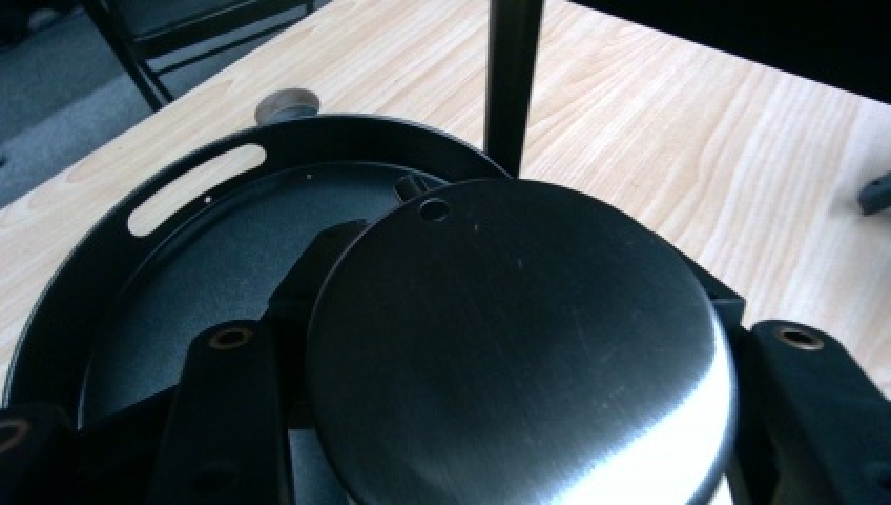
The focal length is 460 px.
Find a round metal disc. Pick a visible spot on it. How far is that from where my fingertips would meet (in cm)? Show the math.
Where the fingertips would meet: pixel (484, 283), depth ~ 11.4 cm
Round metal disc: pixel (522, 373), depth ~ 6.6 cm
Forward = object depth - fingertip depth = 6.6 - 11.4 = -4.8 cm
Right of the fingertips ~ 0.1 cm
Down from the fingertips ~ 1.0 cm
Straight-line distance = sqrt(forward**2 + right**2 + down**2) = sqrt((-4.8)**2 + 0.1**2 + 1.0**2) = 4.9 cm
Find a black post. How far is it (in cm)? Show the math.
Pixel: (509, 68)
Edges: (488, 86), (530, 88)
Span in the image = sqrt((530 - 488)**2 + (88 - 86)**2) = 42 px
Actual span ~ 1.9 cm
Distance from the camera = focal length * actual span / span in the image = 460 * 1.9 / 42 = 20.8 cm
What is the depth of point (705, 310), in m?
0.070
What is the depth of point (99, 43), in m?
1.347
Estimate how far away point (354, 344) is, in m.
0.071
